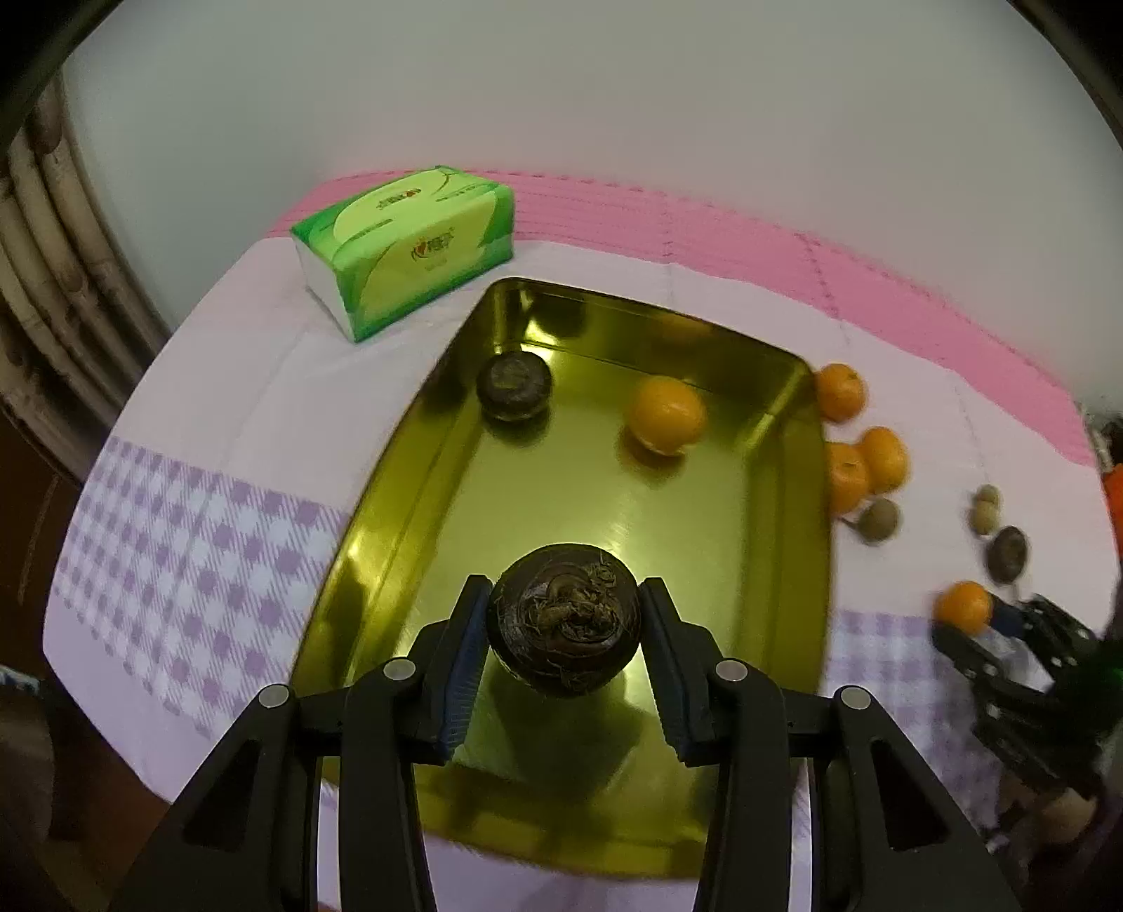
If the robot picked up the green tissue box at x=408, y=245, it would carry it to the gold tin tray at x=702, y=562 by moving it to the right in the frame.
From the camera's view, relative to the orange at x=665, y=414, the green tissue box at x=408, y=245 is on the left.
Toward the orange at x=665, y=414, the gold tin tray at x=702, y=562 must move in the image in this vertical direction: up.
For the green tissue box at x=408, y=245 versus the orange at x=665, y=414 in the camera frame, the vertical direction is up.
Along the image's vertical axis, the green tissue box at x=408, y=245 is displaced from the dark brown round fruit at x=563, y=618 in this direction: up.
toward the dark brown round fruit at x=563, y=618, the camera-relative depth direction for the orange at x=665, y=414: closer
